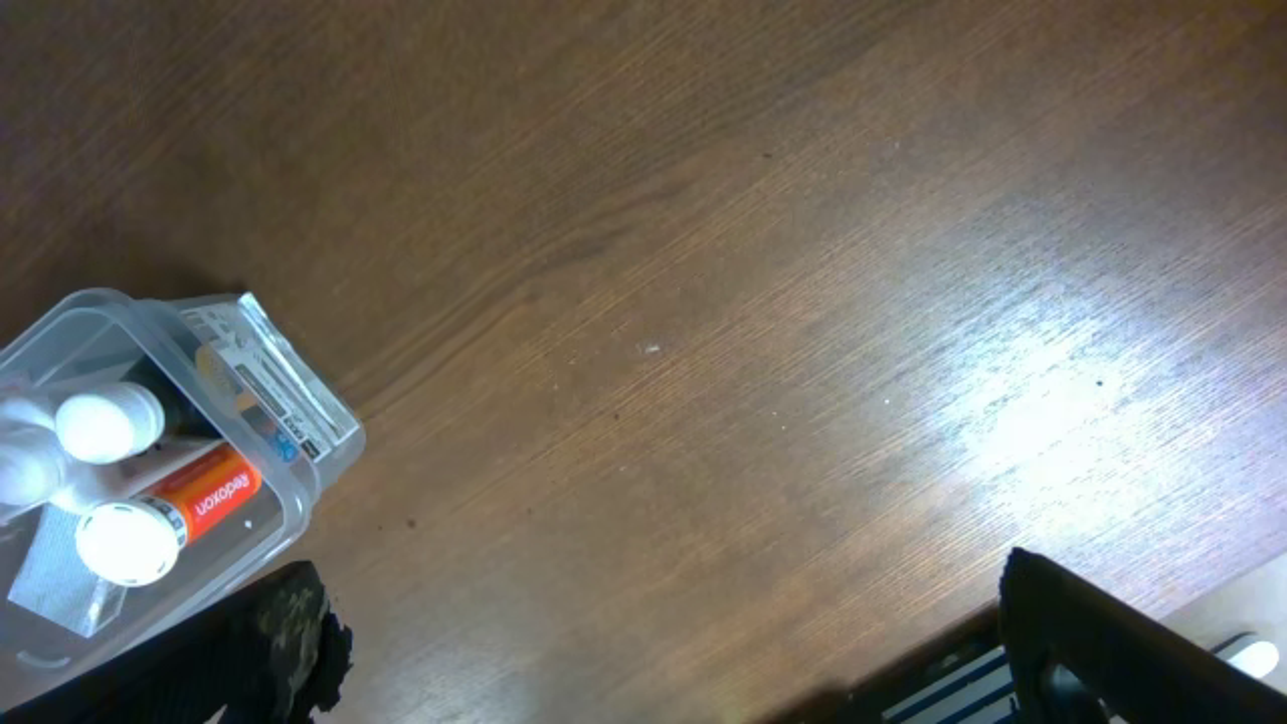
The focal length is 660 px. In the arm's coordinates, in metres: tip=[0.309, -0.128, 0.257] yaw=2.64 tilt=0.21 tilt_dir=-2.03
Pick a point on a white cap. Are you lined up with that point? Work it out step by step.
White cap: pixel (109, 421)
Going straight down, the gripper lands at: (645, 318)
Offset right in the picture ≈ -0.208 m
Offset up in the picture ≈ -0.024 m
Picture right, in the arm's axes = (cos(yaw), sin(yaw)) = (cos(2.64), sin(2.64)) = (-0.877, 0.481)
Picture up, in the arm's axes = (-sin(yaw), cos(yaw)) = (-0.481, -0.877)
Move = offset right × picture right + offset up × picture up = -0.208 × (-0.877, 0.481) + (-0.024) × (-0.481, -0.877) = (0.194, -0.079) m
New position = tip + move = (0.309, -0.128) + (0.194, -0.079) = (0.503, -0.207) m
Length of the move = √(0.194² + (-0.079)²) = 0.209 m
Lined up (within 0.02 m)? 0.209 ≥ 0.02, so no
